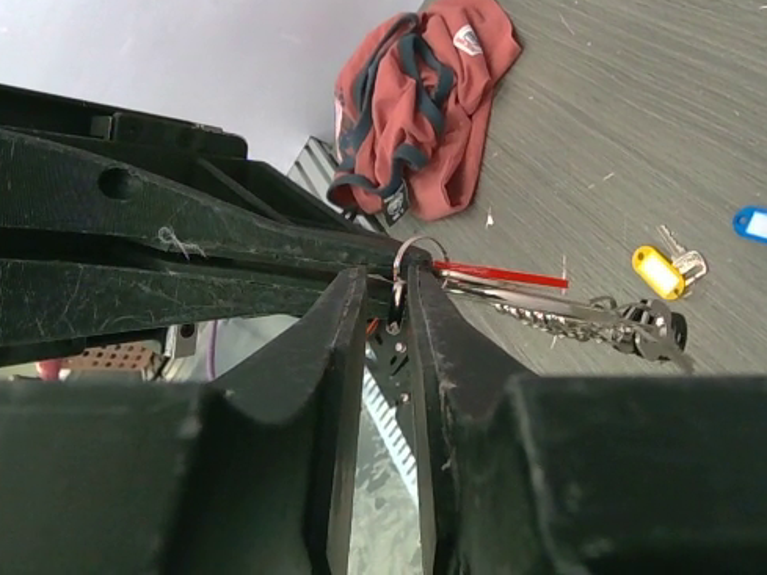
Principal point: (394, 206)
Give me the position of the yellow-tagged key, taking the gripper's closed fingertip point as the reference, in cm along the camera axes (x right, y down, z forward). [19.1, 2.6, 30.2]
